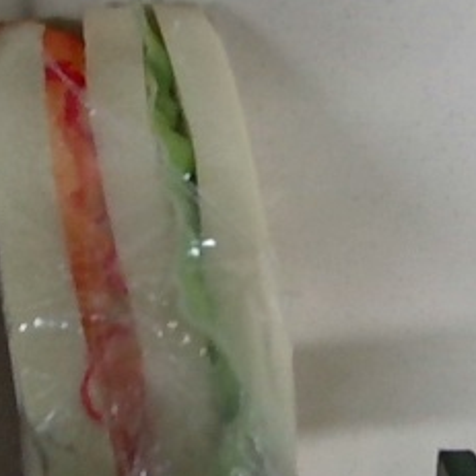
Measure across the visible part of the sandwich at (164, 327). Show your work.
True size ≈ 4.8 cm
Edge pixels: (9, 347), (281, 312)
Size in the image = sqrt((281 - 9)^2 + (347 - 312)^2) = 274 px
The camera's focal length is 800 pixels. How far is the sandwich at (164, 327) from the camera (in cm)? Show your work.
Depth = focal length * true size / size in the image = 800 * 4.8 / 274 = 14.0 cm
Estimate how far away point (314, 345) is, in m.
0.205
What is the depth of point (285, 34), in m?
0.181
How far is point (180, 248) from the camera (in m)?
0.145
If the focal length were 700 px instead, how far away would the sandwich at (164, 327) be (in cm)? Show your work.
Depth = focal length * true size / size in the image = 700 * 4.8 / 274 = 12.3 cm
